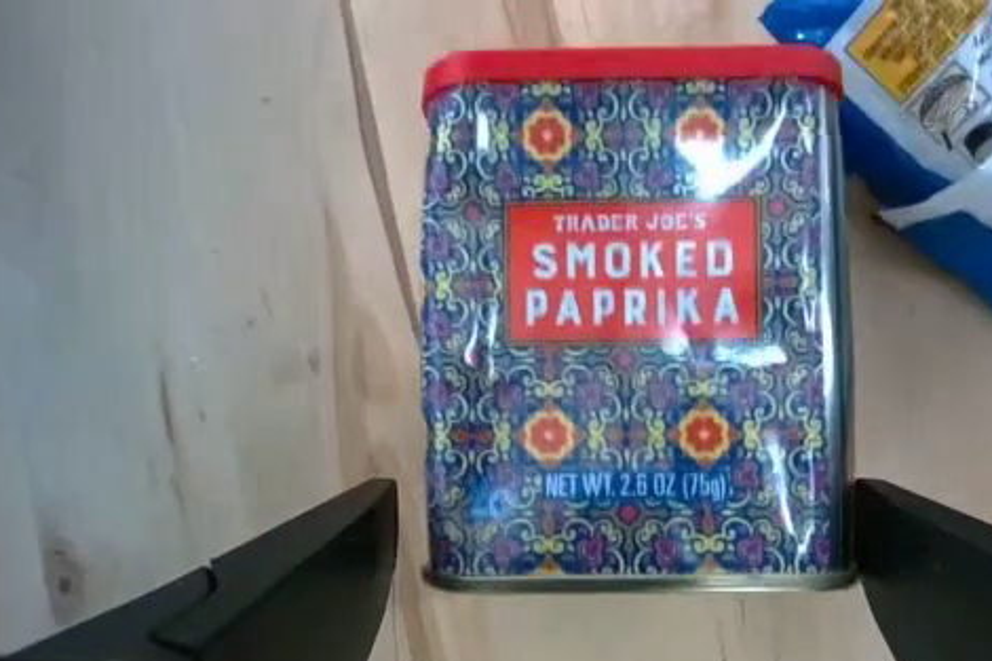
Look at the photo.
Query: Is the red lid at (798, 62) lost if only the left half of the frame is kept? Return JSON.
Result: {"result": "yes"}
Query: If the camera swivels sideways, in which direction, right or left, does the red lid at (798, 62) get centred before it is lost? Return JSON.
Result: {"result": "right"}
